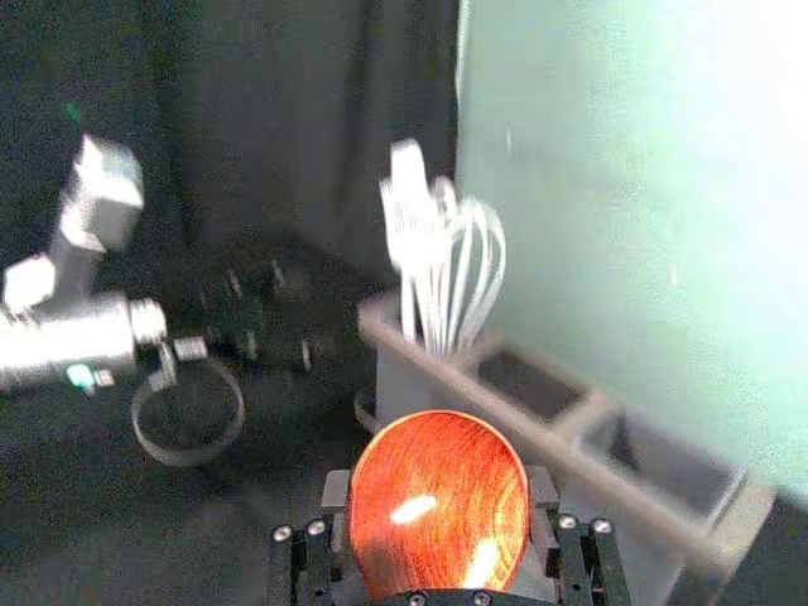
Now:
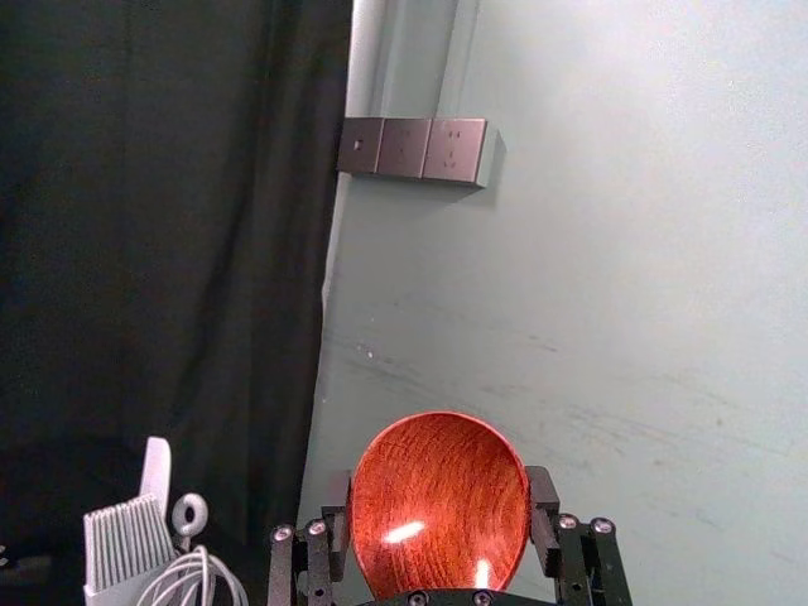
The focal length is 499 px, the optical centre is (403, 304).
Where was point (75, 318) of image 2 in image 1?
[246, 124]
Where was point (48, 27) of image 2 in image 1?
out of view
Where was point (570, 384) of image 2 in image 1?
[729, 139]
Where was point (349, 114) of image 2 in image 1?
out of view
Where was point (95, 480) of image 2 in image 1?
[289, 260]
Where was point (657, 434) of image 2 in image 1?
out of view
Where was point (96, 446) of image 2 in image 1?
[279, 238]
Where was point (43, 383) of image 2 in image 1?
[232, 184]
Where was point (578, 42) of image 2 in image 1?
out of view
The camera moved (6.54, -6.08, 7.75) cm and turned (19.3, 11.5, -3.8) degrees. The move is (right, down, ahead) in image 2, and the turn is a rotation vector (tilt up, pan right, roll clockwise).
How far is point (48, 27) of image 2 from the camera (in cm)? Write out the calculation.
Same point in image 1: out of view, so can't triangulate
Depth ≈ 60.1 cm
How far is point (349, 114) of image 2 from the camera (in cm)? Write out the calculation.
Same point in image 1: out of view, so can't triangulate
Depth ≈ 82.8 cm
